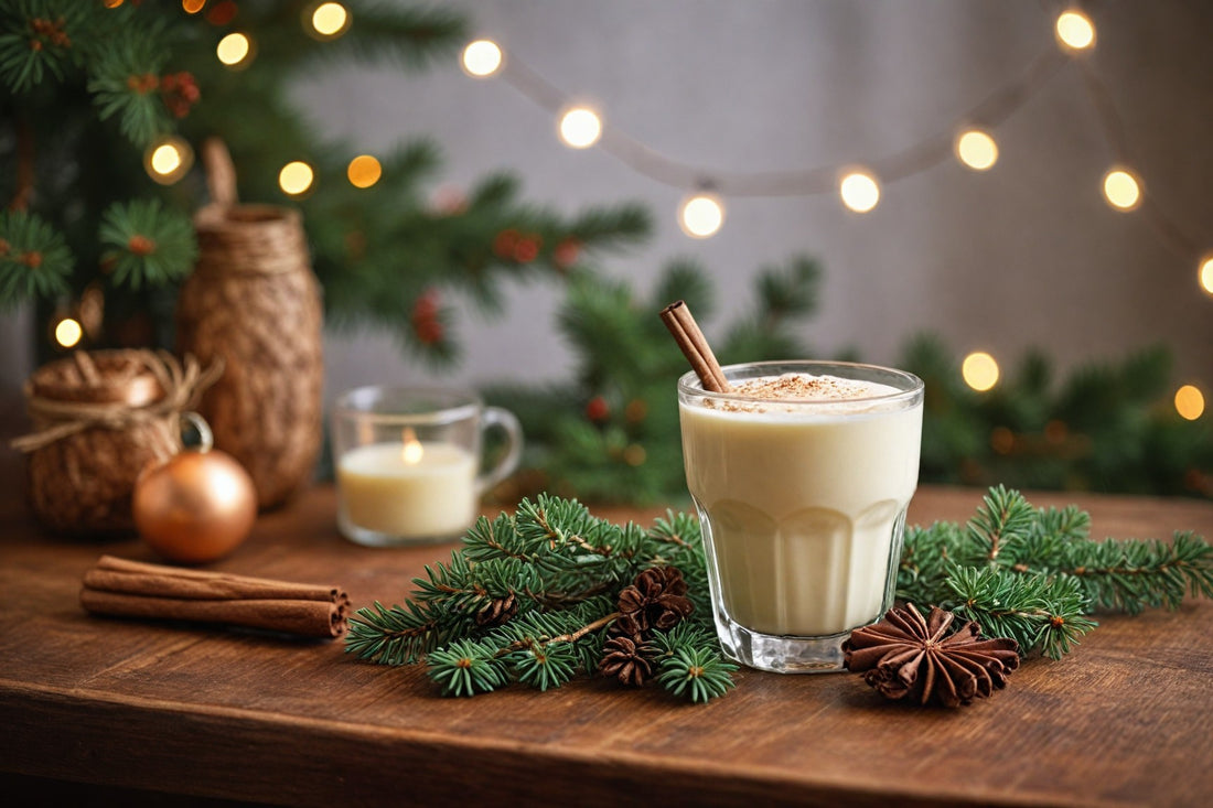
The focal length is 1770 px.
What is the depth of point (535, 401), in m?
0.824
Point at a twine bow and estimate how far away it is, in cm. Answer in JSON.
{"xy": [124, 413], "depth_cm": 66.1}
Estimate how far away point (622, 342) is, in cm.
77.2
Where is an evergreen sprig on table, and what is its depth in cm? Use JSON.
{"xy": [557, 606], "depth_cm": 56.3}
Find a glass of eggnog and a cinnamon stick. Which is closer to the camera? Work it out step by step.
Glass of eggnog: at (800, 502), depth ~ 53.0 cm
Cinnamon stick: at (214, 598), depth ~ 58.6 cm
Compare the depths: 53.0 < 58.6
Closer: glass of eggnog
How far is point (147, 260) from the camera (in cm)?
65.7
